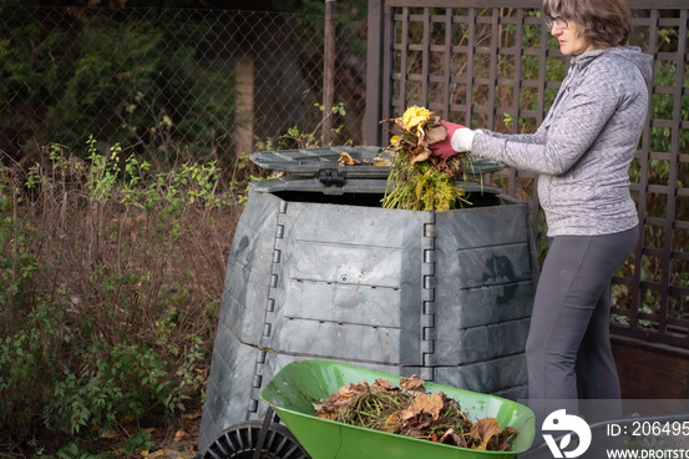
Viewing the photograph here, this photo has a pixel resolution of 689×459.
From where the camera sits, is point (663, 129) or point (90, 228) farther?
point (663, 129)

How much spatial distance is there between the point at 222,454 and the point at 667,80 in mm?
3824

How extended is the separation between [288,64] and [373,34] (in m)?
4.55

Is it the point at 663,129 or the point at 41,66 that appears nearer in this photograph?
the point at 663,129

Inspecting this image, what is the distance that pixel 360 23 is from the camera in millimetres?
9511

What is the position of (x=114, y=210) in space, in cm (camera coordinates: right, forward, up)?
(-126, 520, 11)

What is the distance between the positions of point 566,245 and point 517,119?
1.63 metres

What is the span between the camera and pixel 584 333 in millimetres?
3682

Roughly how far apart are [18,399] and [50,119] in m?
3.78

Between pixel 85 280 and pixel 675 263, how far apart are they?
390 centimetres

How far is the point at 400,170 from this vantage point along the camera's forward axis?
3.58m

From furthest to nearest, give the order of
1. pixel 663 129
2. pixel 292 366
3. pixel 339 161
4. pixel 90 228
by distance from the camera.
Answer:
pixel 663 129, pixel 90 228, pixel 339 161, pixel 292 366

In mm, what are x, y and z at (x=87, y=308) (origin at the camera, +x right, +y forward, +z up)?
(-1248, 4595, -384)

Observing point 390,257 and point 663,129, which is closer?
point 390,257

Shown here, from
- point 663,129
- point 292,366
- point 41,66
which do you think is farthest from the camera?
point 41,66

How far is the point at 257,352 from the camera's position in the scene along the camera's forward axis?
3705mm

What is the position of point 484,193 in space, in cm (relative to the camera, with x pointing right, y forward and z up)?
(61, 418, 15)

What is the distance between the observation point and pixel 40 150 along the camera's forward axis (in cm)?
721

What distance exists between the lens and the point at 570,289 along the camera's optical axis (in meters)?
3.38

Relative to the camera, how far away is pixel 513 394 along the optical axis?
12.4 feet

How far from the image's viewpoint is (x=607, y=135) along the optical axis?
3296 millimetres

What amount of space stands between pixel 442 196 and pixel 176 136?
515cm

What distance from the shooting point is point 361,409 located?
3132 mm
